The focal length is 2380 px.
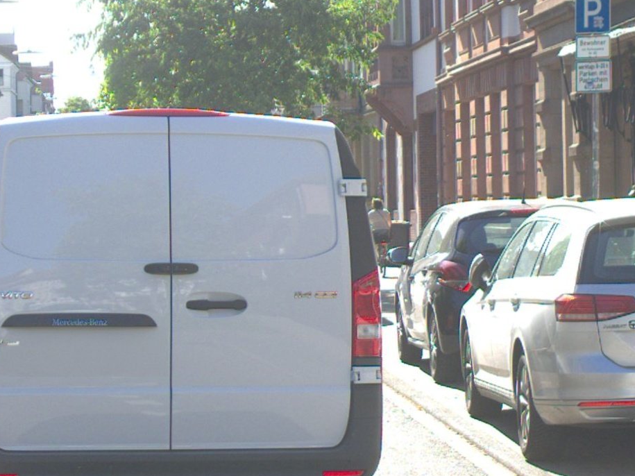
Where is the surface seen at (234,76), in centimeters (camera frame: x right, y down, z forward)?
(-154, -299, 4429)

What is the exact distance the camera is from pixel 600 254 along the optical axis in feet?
42.8

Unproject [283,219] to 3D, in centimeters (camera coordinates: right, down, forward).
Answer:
(-14, -7, 960)

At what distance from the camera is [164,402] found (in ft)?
31.1

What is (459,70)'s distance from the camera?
170ft

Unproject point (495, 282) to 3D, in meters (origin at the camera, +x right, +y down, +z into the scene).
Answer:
(1.16, 0.29, 15.62)

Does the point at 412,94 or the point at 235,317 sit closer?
the point at 235,317

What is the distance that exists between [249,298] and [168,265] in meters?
0.35

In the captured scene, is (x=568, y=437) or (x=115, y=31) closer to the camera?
(x=568, y=437)

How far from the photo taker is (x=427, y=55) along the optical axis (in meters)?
56.5

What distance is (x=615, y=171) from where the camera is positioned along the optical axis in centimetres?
3545

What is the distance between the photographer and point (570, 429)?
1321 centimetres

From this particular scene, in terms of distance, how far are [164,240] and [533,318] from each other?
16.0ft

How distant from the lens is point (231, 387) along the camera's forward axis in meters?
9.50

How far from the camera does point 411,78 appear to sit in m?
56.5

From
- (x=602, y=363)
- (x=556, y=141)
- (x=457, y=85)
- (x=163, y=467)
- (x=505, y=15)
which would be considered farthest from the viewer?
(x=457, y=85)

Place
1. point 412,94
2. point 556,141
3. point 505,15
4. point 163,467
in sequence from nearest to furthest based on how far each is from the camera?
point 163,467, point 556,141, point 505,15, point 412,94

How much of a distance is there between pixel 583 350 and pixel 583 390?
0.22 metres

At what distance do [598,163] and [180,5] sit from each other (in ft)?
36.9

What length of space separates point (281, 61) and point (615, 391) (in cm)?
3128

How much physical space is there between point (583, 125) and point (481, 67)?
28.3 feet

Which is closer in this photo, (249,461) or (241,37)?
(249,461)

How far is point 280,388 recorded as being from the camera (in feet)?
31.3
